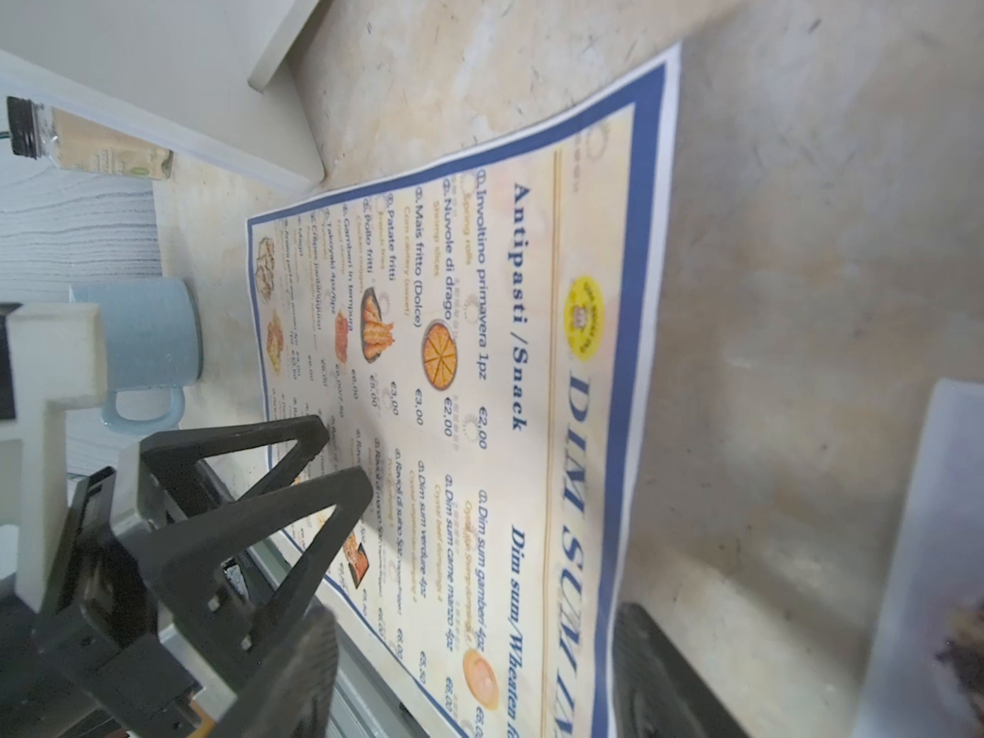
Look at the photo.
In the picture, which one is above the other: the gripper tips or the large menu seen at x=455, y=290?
the large menu seen at x=455, y=290
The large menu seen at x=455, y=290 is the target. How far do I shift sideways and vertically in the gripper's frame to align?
left: 0.8 cm, then up: 3.8 cm
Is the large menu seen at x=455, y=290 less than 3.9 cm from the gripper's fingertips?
no
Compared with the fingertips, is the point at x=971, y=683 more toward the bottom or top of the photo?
bottom
